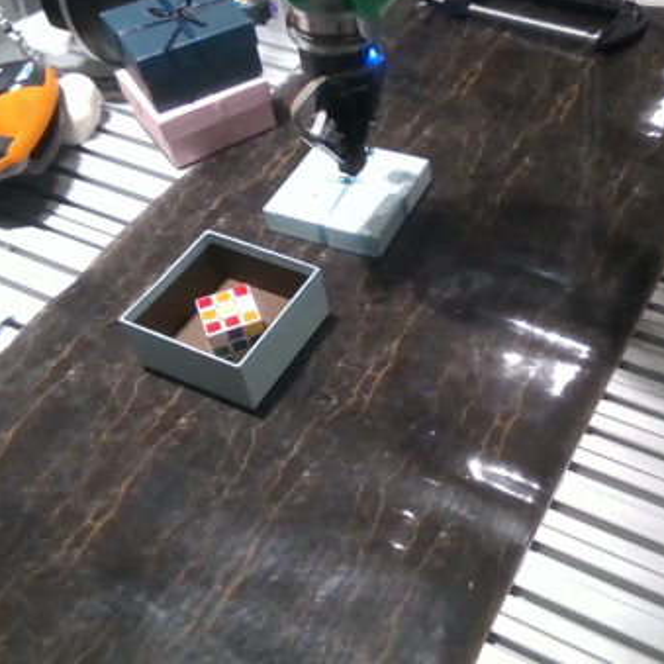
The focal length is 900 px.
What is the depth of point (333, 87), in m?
0.855
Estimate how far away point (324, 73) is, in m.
0.845
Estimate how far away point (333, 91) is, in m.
0.862
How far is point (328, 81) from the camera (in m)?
0.851
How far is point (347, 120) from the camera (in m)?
0.910
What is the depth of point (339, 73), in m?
0.842
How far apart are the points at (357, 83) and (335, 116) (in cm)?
4.7
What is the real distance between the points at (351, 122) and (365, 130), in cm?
4.3
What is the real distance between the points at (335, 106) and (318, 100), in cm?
1.8
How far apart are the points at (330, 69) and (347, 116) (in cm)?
7.1
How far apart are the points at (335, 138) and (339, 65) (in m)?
0.081
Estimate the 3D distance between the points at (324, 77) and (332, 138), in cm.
6.2
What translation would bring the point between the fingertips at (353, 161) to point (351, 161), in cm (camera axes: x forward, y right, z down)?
-2.3, 0.1, 0.4
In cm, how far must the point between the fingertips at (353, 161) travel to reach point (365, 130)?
4.6
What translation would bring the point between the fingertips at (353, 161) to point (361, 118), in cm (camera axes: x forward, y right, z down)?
-4.6, 1.4, -3.7
